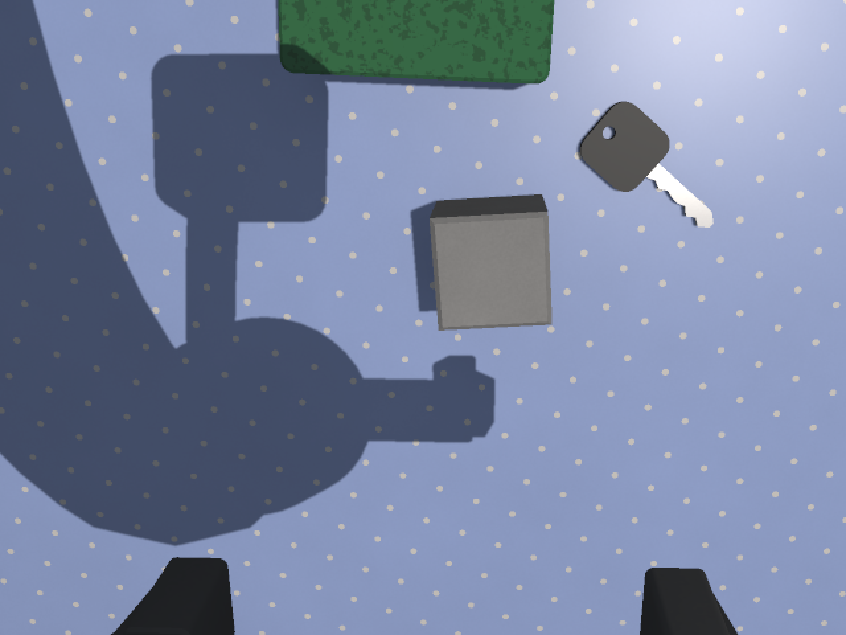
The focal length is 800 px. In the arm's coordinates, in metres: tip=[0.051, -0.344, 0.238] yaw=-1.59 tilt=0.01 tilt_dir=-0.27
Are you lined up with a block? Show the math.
Block: at (491, 262)
Spot straight below the gripper: (467, 319)
Gap right in the image ≈ 0.007 m
Gap up in the image ≈ 0.028 m
Image right, in the arm's axes = (cos(yaw), sin(yaw)) = (cos(-1.59), sin(-1.59)) = (-0.019, -1.000)
Image up, in the arm's axes = (-sin(yaw), cos(yaw)) = (1.000, -0.019)
Move = gap right × image right + gap up × image up = 0.007 × (-0.019, -1.000) + 0.028 × (1.000, -0.019) = (0.028, -0.008) m
New position = tip + move = (0.051, -0.344) + (0.028, -0.008) = (0.079, -0.352) m
Length of the move = √(0.028² + (-0.008)²) = 0.029 m
Lined up (within 0.02 m)? 0.029 ≥ 0.02, so no
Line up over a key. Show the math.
Key: at (637, 156)
Spot straight below the gripper: (467, 319)
Gap right in the image ≈ 0.052 m
Gap up in the image ≈ 0.054 m
Image right, in the arm's axes = (cos(yaw), sin(yaw)) = (cos(-1.59), sin(-1.59)) = (-0.019, -1.000)
Image up, in the arm's axes = (-sin(yaw), cos(yaw)) = (1.000, -0.019)
Move = gap right × image right + gap up × image up = 0.052 × (-0.019, -1.000) + 0.054 × (1.000, -0.019) = (0.053, -0.053) m
New position = tip + move = (0.051, -0.344) + (0.053, -0.053) = (0.104, -0.397) m
Length of the move = √(0.053² + (-0.053)²) = 0.075 m
Lined up before moving (within 0.02 m)? 0.075 ≥ 0.02, so no
